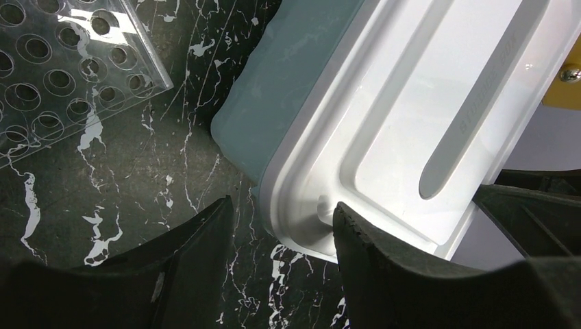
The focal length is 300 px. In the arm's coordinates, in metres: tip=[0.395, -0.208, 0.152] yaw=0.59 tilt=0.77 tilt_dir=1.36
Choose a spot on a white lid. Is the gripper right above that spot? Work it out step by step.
White lid: pixel (424, 99)
Spot straight below the gripper: (280, 202)
Gap right in the image ≈ 0.075 m
Gap up in the image ≈ 0.049 m
Image right, in the arm's axes = (cos(yaw), sin(yaw)) = (cos(0.59), sin(0.59)) = (0.831, 0.556)
Image up, in the arm's axes = (-sin(yaw), cos(yaw)) = (-0.556, 0.831)
Move = gap right * image right + gap up * image up = 0.075 * (0.831, 0.556) + 0.049 * (-0.556, 0.831) = (0.035, 0.082) m
New position = tip + move = (0.395, -0.208) + (0.035, 0.082) = (0.430, -0.126) m
Distance to move = sqrt(0.035^2 + 0.082^2) = 0.089 m
Lined up (within 0.02 m)? 0.089 >= 0.02, so no
